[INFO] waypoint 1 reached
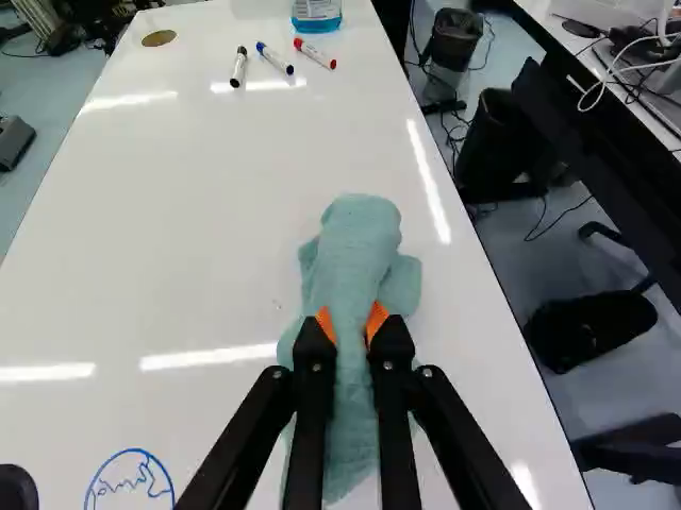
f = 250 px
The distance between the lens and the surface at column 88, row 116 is 425 mm.
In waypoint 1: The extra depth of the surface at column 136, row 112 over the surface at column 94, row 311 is 155 mm.
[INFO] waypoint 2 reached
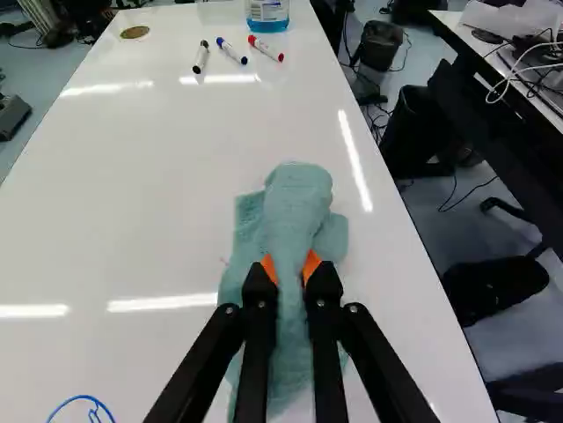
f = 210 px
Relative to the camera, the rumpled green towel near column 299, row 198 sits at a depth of 195 mm.
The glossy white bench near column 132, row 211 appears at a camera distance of 282 mm.
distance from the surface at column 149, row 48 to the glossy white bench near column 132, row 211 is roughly 476 mm
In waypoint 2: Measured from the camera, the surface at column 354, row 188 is 310 mm away.
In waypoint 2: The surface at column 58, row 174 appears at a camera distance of 310 mm.
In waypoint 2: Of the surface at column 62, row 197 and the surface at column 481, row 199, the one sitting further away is the surface at column 481, row 199.
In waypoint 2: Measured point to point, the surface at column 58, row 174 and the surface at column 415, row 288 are 525 mm apart.
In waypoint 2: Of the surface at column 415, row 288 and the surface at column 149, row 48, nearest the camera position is the surface at column 415, row 288.
